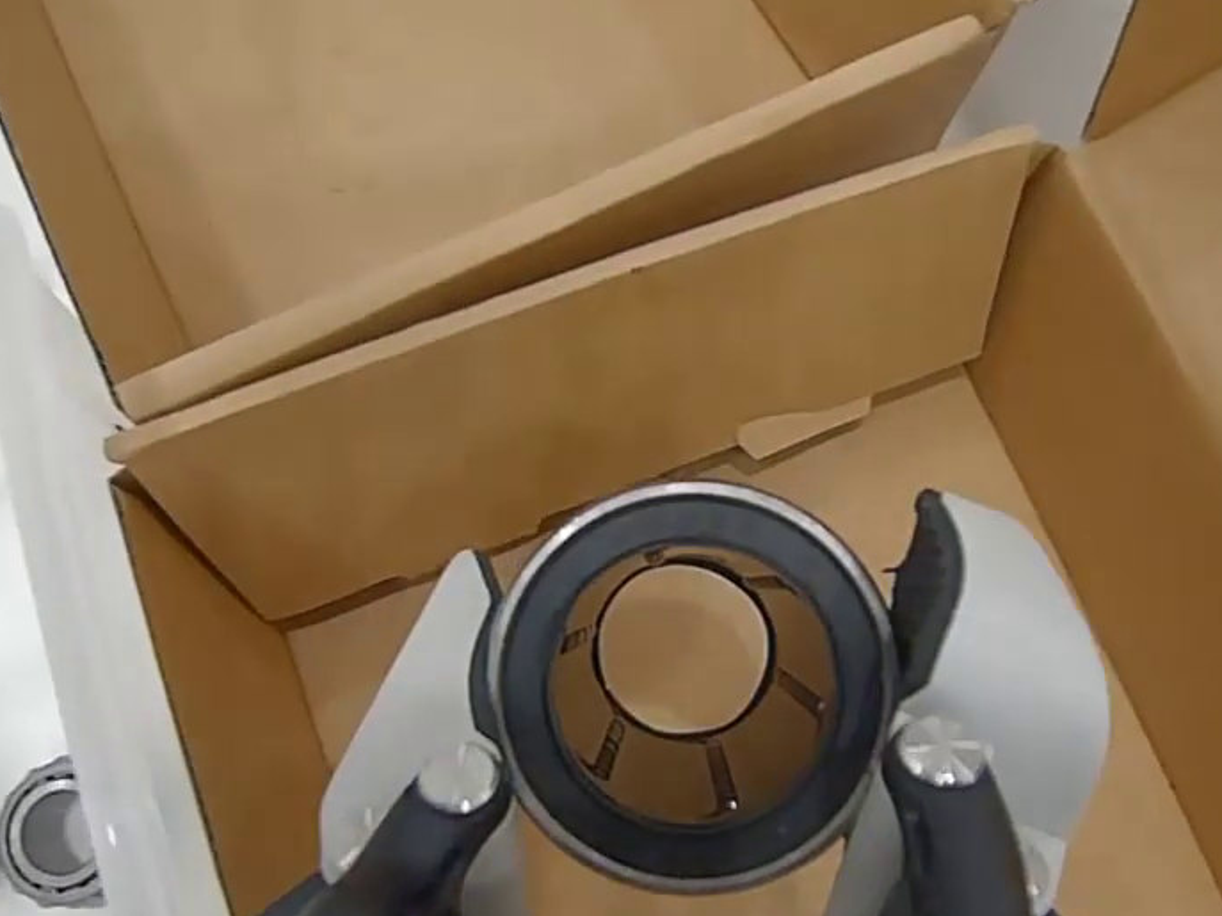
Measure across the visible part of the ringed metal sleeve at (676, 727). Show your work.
Physical size: about 5.1 cm
Opposite edges: (632, 884), (746, 487)
Size in the image = sqrt((746 - 632)^2 + (884 - 487)^2) = 413 px
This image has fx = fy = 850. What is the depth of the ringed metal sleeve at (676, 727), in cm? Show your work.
Distance = focal length * physical size / size in the image = 850 * 5.1 / 413 = 10.5 cm
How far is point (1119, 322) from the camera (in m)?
0.173
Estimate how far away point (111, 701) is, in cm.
12.6
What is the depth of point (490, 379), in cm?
17.6
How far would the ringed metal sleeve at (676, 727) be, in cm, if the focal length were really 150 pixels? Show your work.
Distance = focal length * physical size / size in the image = 150 * 5.1 / 413 = 1.9 cm
